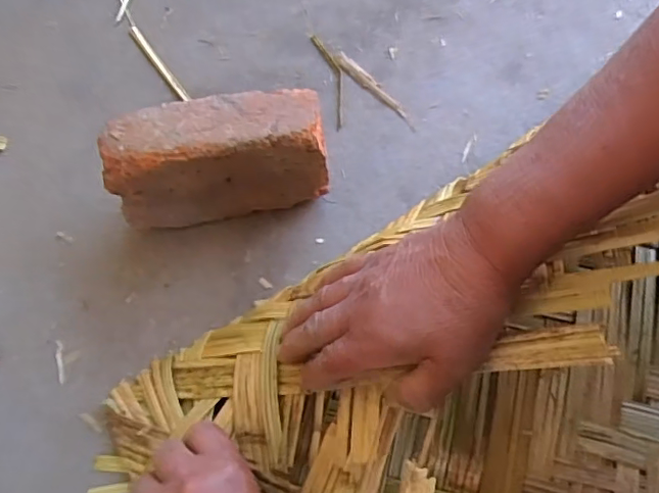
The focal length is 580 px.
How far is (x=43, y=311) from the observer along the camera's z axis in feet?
1.508

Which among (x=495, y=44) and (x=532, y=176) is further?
(x=495, y=44)

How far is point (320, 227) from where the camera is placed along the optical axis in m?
0.478

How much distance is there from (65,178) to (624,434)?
48.3 centimetres

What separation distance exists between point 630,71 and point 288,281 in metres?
0.283

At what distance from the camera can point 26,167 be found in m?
0.503

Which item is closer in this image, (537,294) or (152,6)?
(537,294)

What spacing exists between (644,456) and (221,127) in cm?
37.0

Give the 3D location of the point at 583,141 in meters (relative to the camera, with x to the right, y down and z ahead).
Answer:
(0.117, -0.049, 0.268)

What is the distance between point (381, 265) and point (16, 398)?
30.0cm

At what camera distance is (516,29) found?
1.745 feet

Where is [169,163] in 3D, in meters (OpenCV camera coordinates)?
(-0.107, -0.055, 0.390)

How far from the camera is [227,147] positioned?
15.24 inches

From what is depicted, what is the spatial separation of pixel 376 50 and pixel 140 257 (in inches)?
11.01

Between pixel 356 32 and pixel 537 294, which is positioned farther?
pixel 356 32

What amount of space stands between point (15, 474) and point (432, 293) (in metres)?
0.335

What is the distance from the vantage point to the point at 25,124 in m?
0.520

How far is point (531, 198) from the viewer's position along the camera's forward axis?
0.278m

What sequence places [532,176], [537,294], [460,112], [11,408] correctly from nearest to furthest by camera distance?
[532,176]
[537,294]
[11,408]
[460,112]

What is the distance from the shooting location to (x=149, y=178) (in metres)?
0.398

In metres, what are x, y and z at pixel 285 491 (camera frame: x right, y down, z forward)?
(-0.029, 0.159, 0.378)

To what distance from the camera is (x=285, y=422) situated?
0.387 m

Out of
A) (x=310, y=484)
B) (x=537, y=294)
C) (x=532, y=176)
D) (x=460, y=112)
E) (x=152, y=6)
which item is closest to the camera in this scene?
(x=532, y=176)
